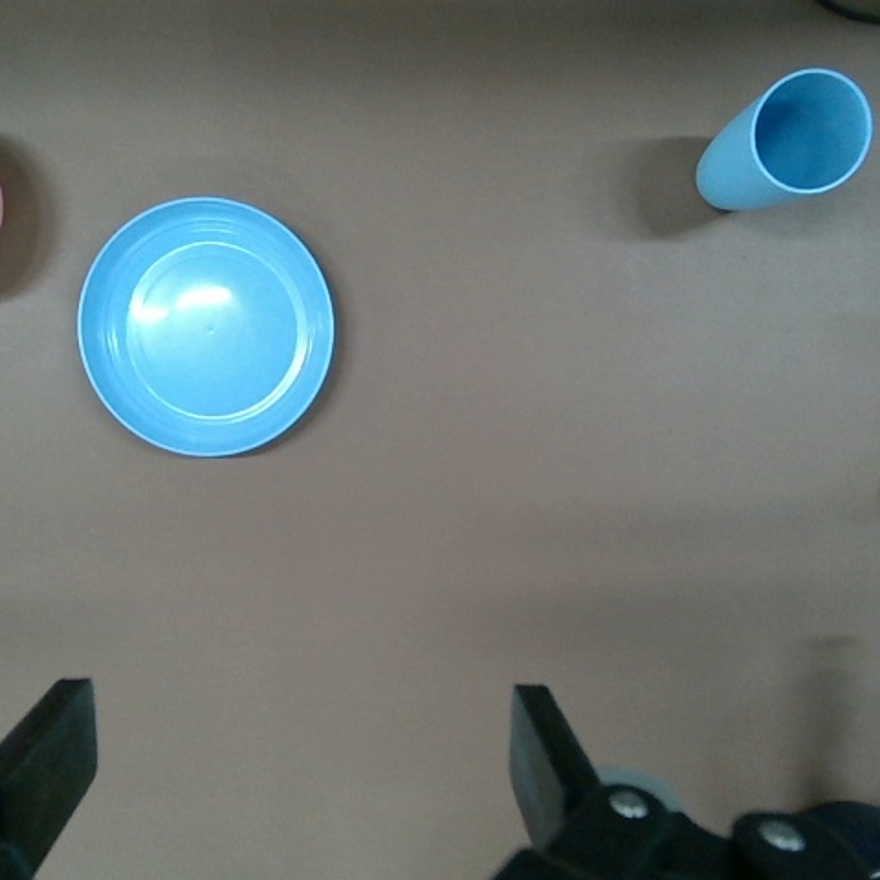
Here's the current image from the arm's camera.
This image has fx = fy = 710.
Is the blue plate at [208, 321] under 10 centimetres wide?
nope
Say right or left: which way should the blue plate at [208, 321] move to be centred horizontally in this photo?
right
